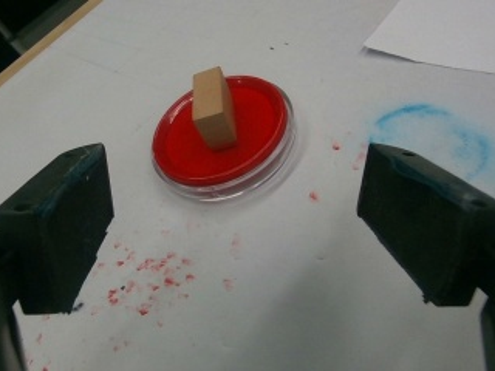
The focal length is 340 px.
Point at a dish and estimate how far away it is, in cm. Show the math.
Pixel: (282, 158)
Opposite edges: (154, 167), (293, 114)
Size in pixels = sqrt((293 - 154)**2 + (167 - 114)**2) = 149 px
Real size ~ 7.7 cm
Depth = focal length * real size / size in pixels = 340 * 7.7 / 149 = 17.6 cm
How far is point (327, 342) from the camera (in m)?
0.118
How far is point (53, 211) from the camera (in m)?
0.072
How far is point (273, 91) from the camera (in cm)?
17.9
